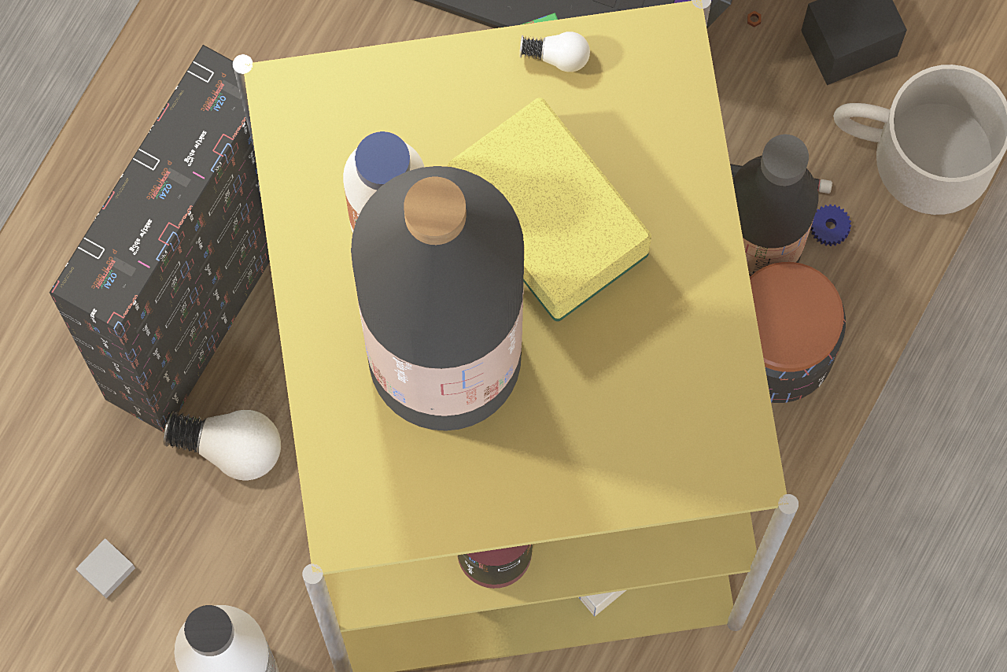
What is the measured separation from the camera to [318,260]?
1922 millimetres

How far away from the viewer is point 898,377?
3.117m

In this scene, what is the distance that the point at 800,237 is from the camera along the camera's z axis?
225.7 cm

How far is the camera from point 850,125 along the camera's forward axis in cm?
236.6

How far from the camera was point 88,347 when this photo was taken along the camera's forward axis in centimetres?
217.2

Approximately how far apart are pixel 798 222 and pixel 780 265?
0.170ft

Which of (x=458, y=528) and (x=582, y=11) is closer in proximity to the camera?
(x=458, y=528)

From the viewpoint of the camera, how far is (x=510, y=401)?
1.902 metres

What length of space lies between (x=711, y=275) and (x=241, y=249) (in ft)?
1.494

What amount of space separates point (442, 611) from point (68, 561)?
0.354 meters

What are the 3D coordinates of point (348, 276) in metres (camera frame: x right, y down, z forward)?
(-0.090, -0.034, 1.920)

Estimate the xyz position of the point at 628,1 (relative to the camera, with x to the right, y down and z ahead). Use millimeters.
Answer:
(90, -243, 2408)

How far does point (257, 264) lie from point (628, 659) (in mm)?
380

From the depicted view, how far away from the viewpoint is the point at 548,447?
1896mm

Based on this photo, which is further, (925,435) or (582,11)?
(925,435)

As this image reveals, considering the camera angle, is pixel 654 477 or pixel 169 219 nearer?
pixel 654 477

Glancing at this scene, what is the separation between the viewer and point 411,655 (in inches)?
90.54
